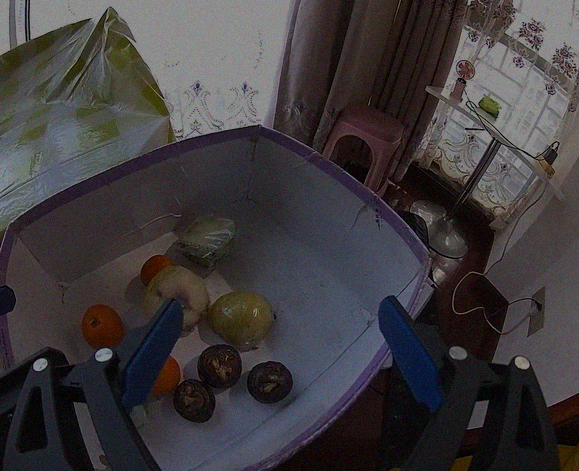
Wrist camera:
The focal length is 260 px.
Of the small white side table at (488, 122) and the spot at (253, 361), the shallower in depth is the spot at (253, 361).
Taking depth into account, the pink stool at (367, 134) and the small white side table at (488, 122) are 52.6 cm apart.
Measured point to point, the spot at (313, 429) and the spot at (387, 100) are 151.5 cm apart.
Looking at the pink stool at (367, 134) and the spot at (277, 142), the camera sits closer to the spot at (277, 142).
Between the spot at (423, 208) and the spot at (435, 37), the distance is 97.1 cm.
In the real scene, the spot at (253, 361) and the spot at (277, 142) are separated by 23.4 cm, point to point.
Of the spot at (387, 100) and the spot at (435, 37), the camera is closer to the spot at (435, 37).
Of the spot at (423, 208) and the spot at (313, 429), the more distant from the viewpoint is the spot at (423, 208).
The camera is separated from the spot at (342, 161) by 131.4 cm.
